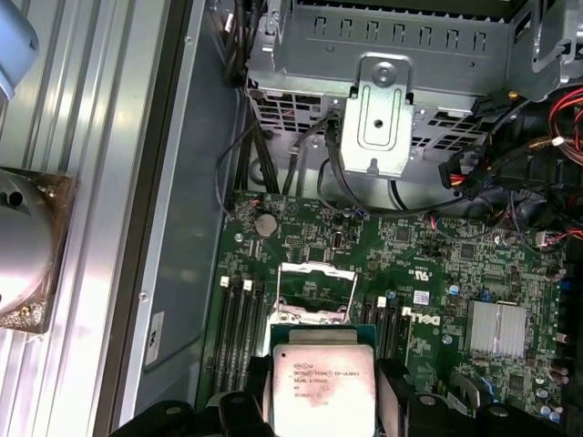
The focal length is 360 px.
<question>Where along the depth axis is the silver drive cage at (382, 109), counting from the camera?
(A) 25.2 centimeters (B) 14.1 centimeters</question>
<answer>(A) 25.2 centimeters</answer>
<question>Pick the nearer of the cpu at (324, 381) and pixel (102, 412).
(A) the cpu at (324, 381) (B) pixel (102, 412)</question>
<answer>(A) the cpu at (324, 381)</answer>
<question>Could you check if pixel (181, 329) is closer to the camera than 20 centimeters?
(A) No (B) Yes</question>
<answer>(A) No</answer>
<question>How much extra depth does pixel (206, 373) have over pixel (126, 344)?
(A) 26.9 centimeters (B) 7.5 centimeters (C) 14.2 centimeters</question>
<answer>(C) 14.2 centimeters</answer>
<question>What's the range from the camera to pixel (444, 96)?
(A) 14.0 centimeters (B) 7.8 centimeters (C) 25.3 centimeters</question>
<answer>(C) 25.3 centimeters</answer>
